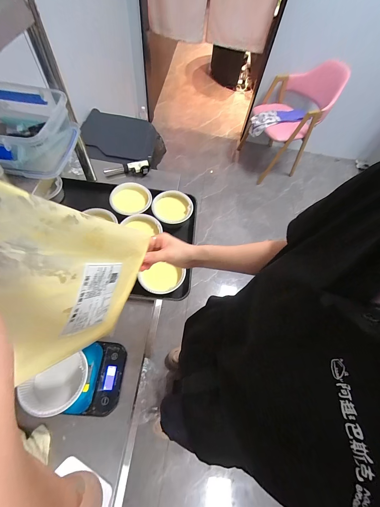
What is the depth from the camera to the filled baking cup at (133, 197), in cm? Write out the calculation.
Edges: (108, 199), (152, 199)
Real span across the line of sight ≈ 14.9 cm
Span in pixels = 152 - 108 = 44 px
Focal length ≈ 230 px
Depth = focal length × real span / span in pixels = 230 × 14.9 / 44 = 77.9 cm
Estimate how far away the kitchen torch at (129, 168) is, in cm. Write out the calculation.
Edges: (103, 173), (149, 167)
Real span across the line of sight ≈ 18.0 cm
Span in pixels = √((149 - 103)² + (173 - 167)²) = 46 px
Depth = focal length × real span / span in pixels = 230 × 18.0 / 46 = 90.0 cm
